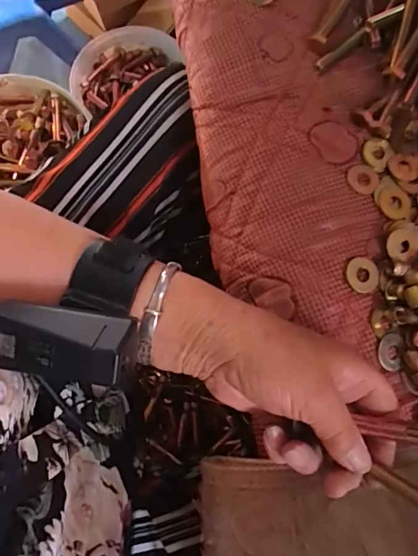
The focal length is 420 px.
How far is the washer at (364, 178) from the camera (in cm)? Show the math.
Edges: (346, 179), (379, 179)
Real size ~ 2.4 cm
Size in pixels = 379 - 346 = 33 px
Depth = focal length * real size / size in pixels = 420 * 2.4 / 33 = 30.5 cm
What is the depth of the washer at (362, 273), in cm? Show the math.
Edges: (362, 256), (362, 294)
Real size ~ 2.6 cm
Size in pixels = 294 - 256 = 38 px
Depth = focal length * real size / size in pixels = 420 * 2.6 / 38 = 28.7 cm
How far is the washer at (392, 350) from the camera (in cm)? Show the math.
Edges: (393, 332), (389, 371)
Real size ~ 2.7 cm
Size in pixels = sqrt((393 - 389)**2 + (371 - 332)**2) = 39 px
Depth = focal length * real size / size in pixels = 420 * 2.7 / 39 = 29.1 cm
